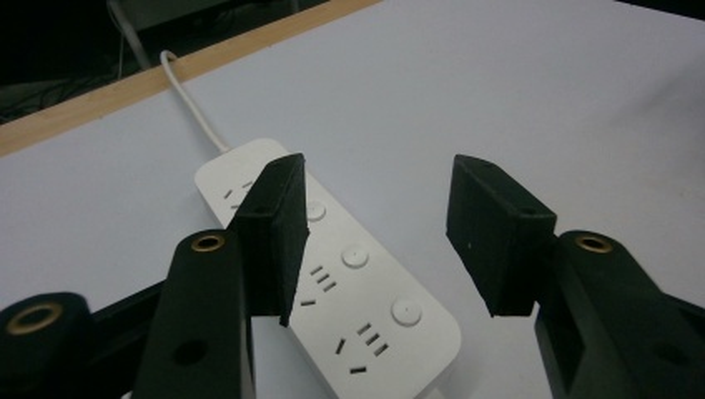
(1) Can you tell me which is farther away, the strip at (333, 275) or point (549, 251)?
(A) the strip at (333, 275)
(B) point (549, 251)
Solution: A
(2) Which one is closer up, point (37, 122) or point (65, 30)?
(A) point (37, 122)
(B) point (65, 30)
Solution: A
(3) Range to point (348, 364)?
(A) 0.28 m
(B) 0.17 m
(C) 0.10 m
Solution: B
